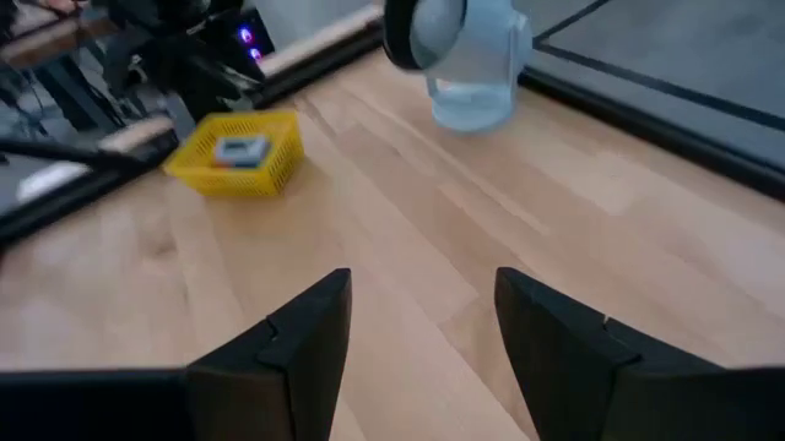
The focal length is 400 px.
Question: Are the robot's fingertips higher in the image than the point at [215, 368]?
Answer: Yes.

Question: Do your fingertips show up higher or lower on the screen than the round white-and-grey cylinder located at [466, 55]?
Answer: The fingertips are lower in the picture.

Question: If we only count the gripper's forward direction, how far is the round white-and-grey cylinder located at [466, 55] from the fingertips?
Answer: That'd be 33.3 cm.

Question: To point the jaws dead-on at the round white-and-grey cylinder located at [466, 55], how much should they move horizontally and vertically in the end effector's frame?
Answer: The gripper should go 6.4 cm to the right and 6.9 cm up.

